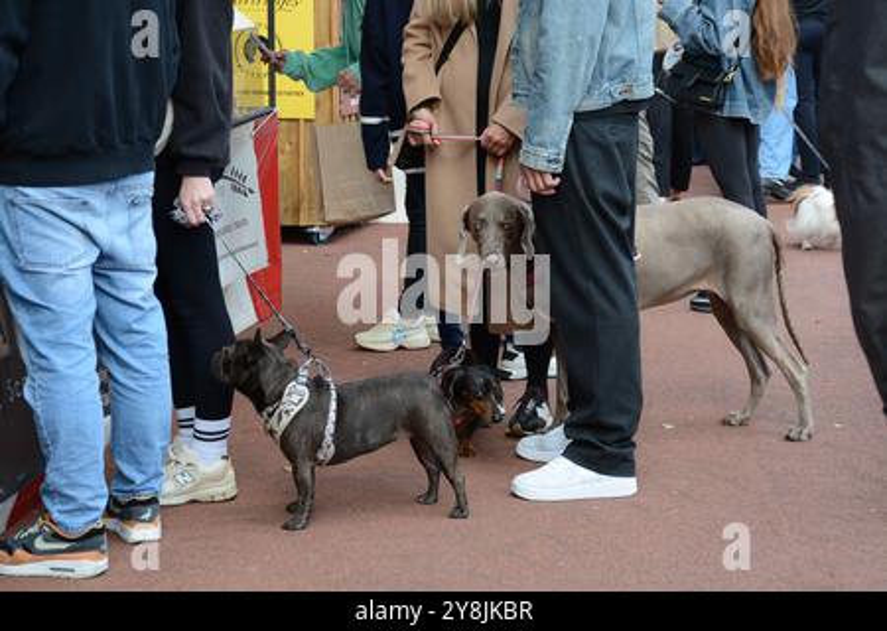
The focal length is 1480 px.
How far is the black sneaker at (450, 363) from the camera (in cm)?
608.4
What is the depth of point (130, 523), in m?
4.590
